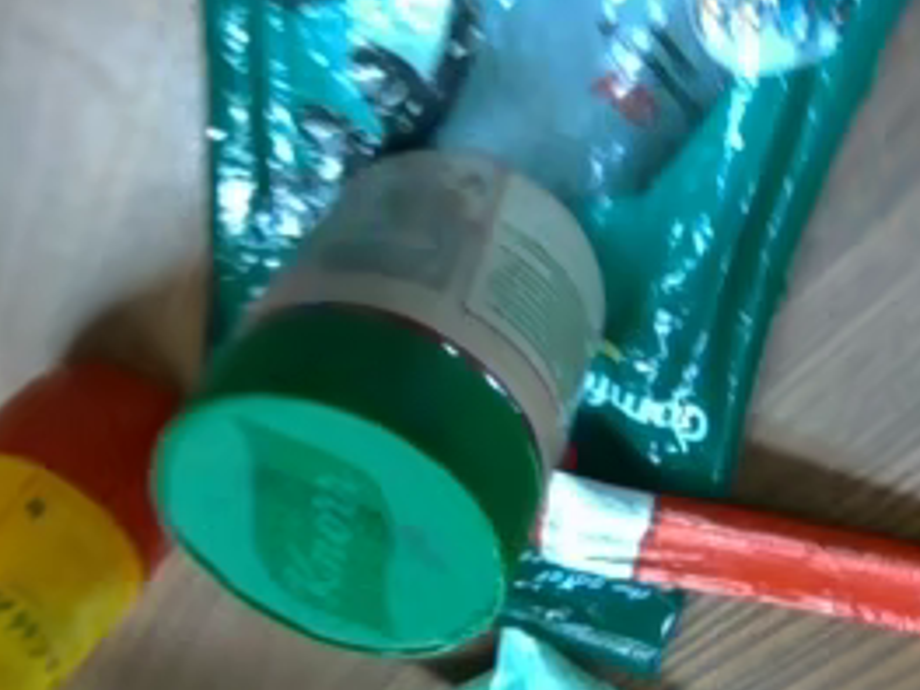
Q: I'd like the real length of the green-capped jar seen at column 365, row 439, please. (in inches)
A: About 3.8 inches, I think.
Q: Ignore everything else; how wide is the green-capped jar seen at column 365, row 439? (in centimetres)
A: That'd be about 5.8 centimetres.
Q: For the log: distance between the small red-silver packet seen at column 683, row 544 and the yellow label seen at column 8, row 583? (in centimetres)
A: approx 16.1 centimetres
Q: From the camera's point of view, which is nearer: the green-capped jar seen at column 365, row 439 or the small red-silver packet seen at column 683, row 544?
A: The nearer one is the green-capped jar.
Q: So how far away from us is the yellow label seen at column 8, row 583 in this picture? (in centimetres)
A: It's roughly 26.8 centimetres from the lens.
